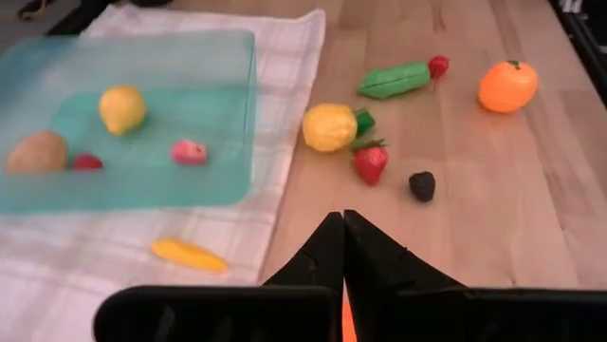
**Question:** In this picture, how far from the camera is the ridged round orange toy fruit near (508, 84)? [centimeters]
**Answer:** 31.7cm

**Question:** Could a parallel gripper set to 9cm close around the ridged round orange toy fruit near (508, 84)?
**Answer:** Yep

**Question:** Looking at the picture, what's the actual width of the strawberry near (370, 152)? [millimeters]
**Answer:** 30mm

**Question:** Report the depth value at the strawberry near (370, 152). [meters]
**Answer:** 0.280m

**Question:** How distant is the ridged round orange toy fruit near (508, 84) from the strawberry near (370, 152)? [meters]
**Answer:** 0.174m

